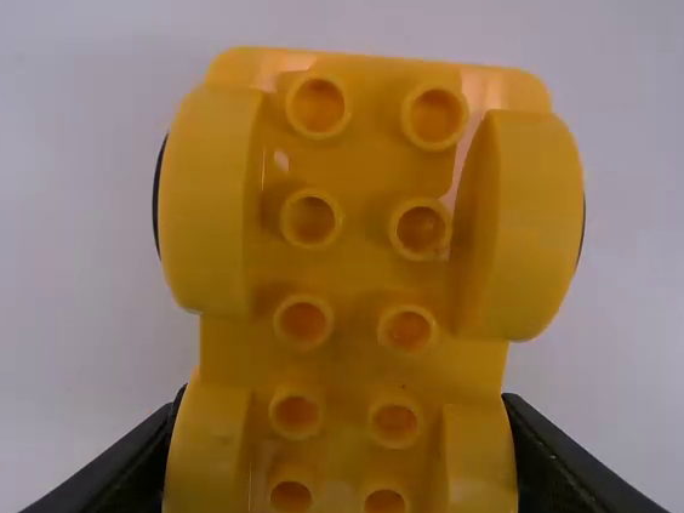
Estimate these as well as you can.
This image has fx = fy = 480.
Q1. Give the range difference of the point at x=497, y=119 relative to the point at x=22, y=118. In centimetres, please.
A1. -7.7cm

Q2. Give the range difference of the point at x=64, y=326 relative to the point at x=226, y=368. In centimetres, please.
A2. 7.3cm

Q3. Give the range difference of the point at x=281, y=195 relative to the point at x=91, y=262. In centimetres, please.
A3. -7.7cm

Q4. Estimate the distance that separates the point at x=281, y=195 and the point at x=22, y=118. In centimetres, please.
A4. 11.9cm

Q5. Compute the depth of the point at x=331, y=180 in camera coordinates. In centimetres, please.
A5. 6.8cm

